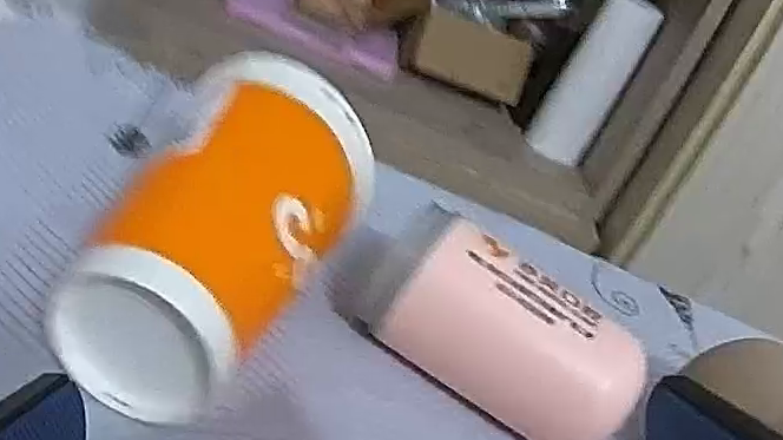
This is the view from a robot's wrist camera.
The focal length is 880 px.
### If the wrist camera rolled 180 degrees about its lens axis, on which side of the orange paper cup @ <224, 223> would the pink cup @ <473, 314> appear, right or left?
left

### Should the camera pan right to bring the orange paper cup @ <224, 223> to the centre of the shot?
no

